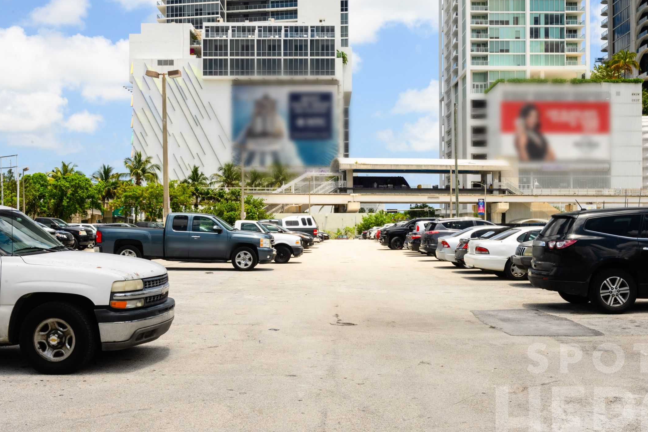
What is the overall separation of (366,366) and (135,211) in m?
64.5

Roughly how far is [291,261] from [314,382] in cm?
2270

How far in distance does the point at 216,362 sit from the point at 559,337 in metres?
4.64

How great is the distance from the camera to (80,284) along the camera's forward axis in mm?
6881

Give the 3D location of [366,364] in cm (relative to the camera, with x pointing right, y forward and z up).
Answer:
(46, 745, -163)

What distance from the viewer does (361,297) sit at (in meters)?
14.5

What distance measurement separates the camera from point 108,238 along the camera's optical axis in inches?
850

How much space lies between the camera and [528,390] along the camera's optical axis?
20.2ft

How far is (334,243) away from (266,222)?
21.4 metres

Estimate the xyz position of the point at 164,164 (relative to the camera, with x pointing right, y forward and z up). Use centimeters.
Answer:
(-754, 3250, 243)

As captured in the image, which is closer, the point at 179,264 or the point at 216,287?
the point at 216,287

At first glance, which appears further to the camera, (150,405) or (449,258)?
(449,258)

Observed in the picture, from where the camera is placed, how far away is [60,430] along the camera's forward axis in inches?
201

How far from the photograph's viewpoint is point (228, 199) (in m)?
63.1

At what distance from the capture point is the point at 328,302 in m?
13.5

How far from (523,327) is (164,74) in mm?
25492

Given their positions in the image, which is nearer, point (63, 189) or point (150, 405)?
point (150, 405)

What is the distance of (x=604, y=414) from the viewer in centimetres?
537

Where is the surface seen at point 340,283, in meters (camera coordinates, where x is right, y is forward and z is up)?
(0.44, 17.83, -1.78)

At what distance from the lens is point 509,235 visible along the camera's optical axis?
18753 mm

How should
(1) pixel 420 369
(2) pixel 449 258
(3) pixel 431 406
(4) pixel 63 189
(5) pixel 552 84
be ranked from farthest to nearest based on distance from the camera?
(4) pixel 63 189 > (5) pixel 552 84 > (2) pixel 449 258 > (1) pixel 420 369 > (3) pixel 431 406

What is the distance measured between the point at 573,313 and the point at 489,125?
56347 mm

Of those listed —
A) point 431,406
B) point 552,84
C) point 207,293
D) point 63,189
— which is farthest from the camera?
point 63,189
